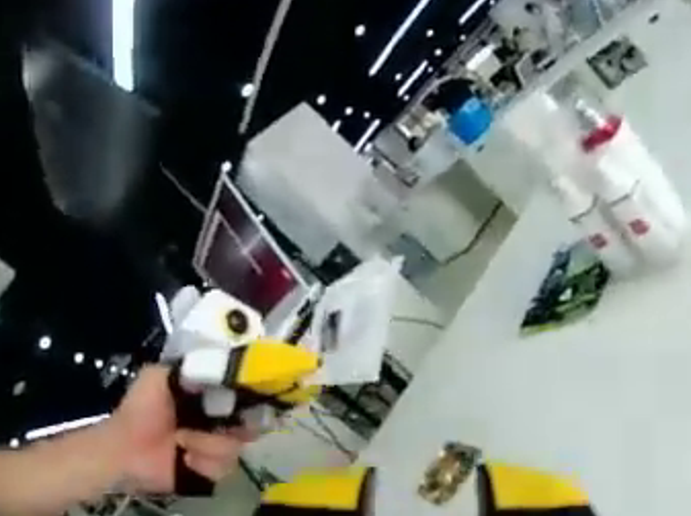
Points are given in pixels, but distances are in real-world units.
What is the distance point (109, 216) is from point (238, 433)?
754mm

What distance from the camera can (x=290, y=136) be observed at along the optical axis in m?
4.81

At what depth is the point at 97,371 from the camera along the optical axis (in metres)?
4.91

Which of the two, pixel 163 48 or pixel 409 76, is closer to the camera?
pixel 163 48

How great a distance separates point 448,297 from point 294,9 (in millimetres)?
2971

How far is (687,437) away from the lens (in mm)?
167

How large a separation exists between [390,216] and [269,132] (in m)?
1.79

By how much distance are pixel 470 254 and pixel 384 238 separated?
1242 mm

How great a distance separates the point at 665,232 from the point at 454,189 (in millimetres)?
3634

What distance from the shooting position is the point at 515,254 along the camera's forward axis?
24.48 inches

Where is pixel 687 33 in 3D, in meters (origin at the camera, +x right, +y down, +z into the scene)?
(1.621, -1.166, 1.397)

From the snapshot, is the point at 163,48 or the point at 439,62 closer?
the point at 163,48

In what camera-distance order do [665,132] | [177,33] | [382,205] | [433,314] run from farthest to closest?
1. [382,205]
2. [177,33]
3. [433,314]
4. [665,132]

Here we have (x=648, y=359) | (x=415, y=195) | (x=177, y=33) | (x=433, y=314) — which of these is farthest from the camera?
(x=415, y=195)

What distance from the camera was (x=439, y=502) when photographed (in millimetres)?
315

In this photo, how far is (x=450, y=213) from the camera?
3740 mm

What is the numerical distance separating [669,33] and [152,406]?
2.43 m

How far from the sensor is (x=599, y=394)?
26.0cm

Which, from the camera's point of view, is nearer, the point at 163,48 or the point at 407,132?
the point at 163,48

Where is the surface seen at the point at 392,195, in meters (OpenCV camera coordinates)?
(0.444, -0.599, 4.057)

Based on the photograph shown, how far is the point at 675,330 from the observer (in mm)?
234

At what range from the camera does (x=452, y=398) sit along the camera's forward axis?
449 mm

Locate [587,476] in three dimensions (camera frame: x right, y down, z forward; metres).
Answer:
(0.147, 0.139, 0.213)
